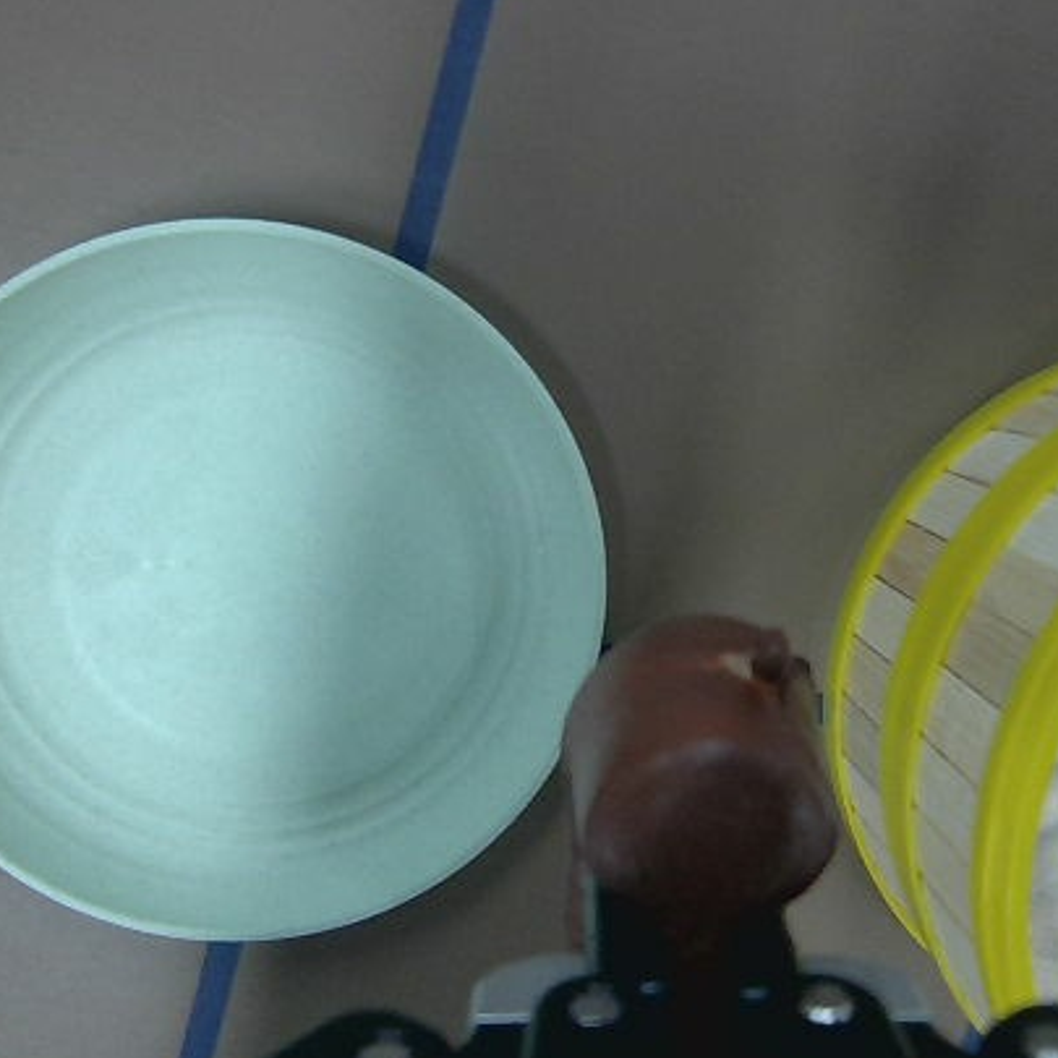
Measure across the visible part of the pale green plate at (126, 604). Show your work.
Actual size ≈ 19.8 cm
Edges: (93, 914), (354, 245)
Apparent size = √((354 - 93)² + (914 - 245)²) = 718 px
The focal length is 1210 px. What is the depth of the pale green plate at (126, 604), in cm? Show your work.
Depth = focal length × actual size / apparent size = 1210 × 19.8 / 718 = 33.4 cm
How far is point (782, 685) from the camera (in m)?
0.152
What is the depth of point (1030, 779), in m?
0.248
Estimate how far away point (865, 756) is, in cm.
33.5
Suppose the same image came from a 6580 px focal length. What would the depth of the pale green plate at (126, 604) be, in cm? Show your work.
Depth = focal length × actual size / apparent size = 6580 × 19.8 / 718 = 181.5 cm
